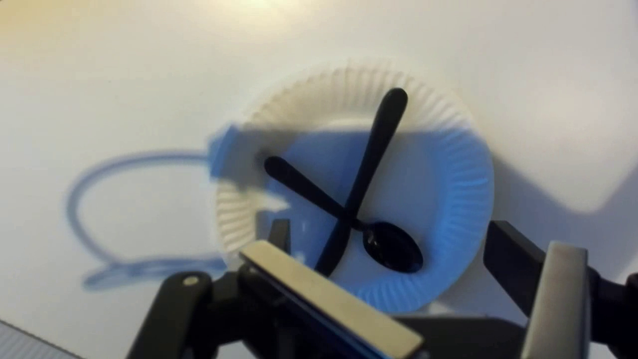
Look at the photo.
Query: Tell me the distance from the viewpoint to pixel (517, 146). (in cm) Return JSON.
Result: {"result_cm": 29.0}
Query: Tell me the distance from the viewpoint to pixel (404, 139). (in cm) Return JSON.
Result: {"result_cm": 27.7}
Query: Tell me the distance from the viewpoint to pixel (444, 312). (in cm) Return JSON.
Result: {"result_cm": 34.4}
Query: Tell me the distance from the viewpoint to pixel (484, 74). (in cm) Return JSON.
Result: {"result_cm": 26.8}
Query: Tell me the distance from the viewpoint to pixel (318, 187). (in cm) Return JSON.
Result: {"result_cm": 27.3}
